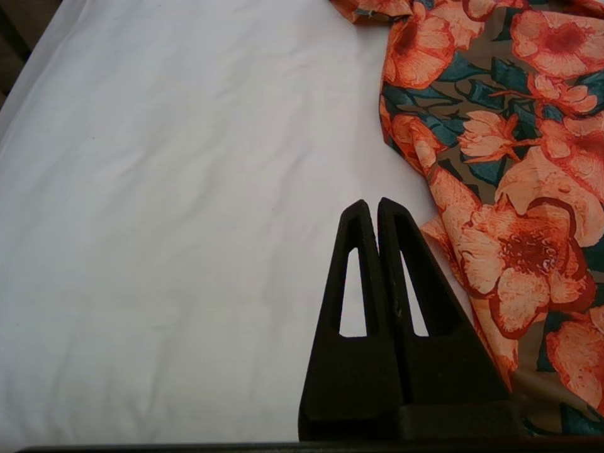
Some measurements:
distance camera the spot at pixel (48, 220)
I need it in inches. 12.8 inches
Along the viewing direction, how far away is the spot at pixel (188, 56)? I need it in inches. 16.0 inches
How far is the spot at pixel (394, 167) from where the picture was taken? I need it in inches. 12.9 inches
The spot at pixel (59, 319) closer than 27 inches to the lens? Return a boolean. true
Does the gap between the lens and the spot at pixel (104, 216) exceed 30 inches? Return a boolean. false
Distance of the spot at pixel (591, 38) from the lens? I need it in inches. 14.8 inches
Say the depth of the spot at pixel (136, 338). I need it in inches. 11.2 inches
